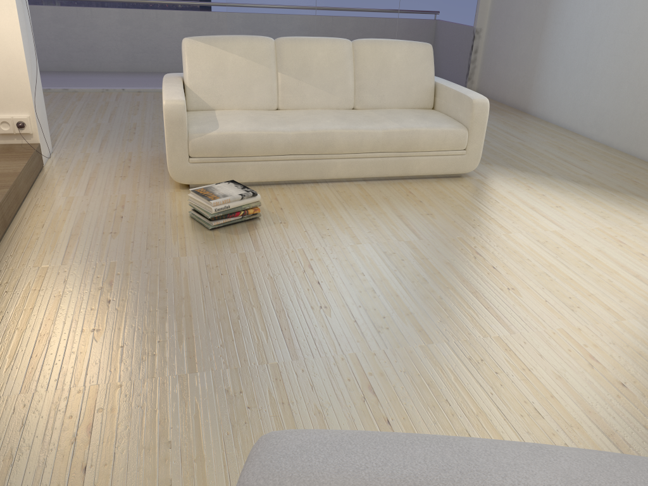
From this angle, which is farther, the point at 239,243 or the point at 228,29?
the point at 228,29

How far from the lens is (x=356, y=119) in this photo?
3.86 m

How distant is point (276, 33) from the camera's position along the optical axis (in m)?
6.30

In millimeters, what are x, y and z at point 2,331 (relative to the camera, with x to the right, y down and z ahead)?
(-1209, 334, 2108)

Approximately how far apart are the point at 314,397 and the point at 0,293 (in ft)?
4.73

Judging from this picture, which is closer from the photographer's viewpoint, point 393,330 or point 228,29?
point 393,330

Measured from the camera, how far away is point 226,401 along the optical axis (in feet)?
6.00

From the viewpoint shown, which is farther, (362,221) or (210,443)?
(362,221)

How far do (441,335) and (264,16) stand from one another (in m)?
5.02

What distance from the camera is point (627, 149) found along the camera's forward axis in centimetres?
485

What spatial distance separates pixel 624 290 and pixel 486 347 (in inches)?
36.5

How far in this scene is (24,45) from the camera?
3516mm

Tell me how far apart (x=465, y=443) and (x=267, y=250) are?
2292mm

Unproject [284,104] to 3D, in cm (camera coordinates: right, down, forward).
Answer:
(-28, -100, 403)

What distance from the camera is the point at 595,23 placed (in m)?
5.11

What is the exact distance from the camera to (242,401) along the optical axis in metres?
1.83

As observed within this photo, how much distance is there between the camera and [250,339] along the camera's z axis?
2.14 m

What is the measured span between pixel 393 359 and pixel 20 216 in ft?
7.28

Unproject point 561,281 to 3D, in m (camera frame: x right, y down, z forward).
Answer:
(1.14, 0.18, 2.69)

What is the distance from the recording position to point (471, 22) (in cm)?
682

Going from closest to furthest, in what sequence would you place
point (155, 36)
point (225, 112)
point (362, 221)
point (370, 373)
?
point (370, 373), point (362, 221), point (225, 112), point (155, 36)

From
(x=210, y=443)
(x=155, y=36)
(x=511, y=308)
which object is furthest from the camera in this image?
(x=155, y=36)

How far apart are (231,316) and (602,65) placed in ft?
14.6
